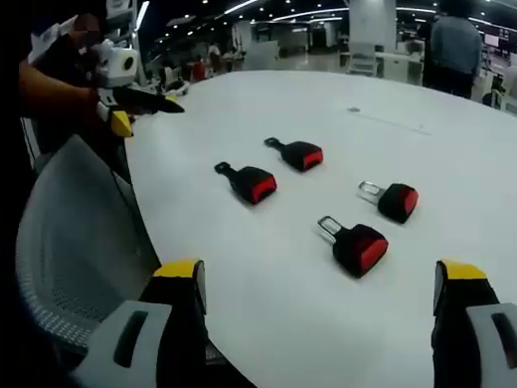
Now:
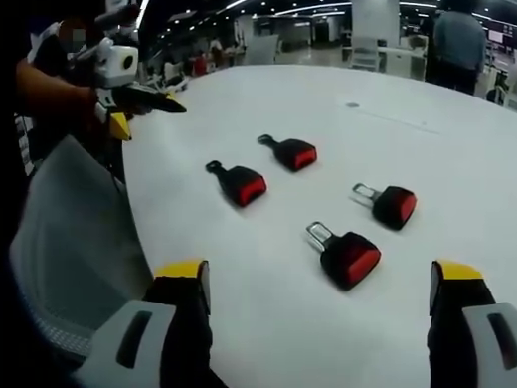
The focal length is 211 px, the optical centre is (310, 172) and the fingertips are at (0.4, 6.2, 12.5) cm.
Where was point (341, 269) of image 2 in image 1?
[353, 258]
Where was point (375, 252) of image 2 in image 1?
[383, 241]
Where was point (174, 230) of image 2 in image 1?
[185, 226]
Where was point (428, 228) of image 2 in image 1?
[430, 222]
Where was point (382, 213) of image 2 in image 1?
[387, 208]
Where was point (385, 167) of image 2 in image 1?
[387, 167]
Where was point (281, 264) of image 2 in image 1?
[294, 255]
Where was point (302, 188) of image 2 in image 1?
[311, 187]
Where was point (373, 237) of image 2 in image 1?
[380, 228]
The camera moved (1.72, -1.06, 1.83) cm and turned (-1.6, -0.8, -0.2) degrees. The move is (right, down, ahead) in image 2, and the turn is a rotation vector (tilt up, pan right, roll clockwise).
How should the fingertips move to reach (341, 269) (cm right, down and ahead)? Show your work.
In image 1: (353, 258)
Lens distortion: too large to triangulate
Estimated depth ≈ 18.4 cm
Right of the camera ≈ 3.0 cm
Down from the camera ≈ 9.2 cm
Offset = (right, down, depth) - fingertips = (3.0, 9.2, 18.4) - (0.4, 6.2, 12.5) = (2.6, 3.0, 5.9) cm
Would the fingertips close on that exact spot? no
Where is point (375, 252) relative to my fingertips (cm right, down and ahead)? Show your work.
In image 1: (383, 241)
Lens distortion: small
Corrected for the turn = (383, 241) rotated by (1.6, 0.8, 0.2) degrees = (385, 235)
Disparity in y = 235 - 252 = -17 px
Pixels from centre = 235 - 172 = 63 px
Depth = (focal length · move down - pixels from centre · move ahead) / disparity = (211 · (-1.06) - 63 · 1.83) / (-17) = (-223.66 - 115.29) / (-17) = -338.95 / (-17) = 19.9 cm
Right of the camera ≈ 6.7 cm
Down from the camera ≈ 8.2 cm
Offset = (right, down, depth) - fingertips = (6.7, 8.2, 19.9) - (0.4, 6.2, 12.5) = (6.3, 2.0, 7.4) cm
Would the fingertips close on that exact spot? no
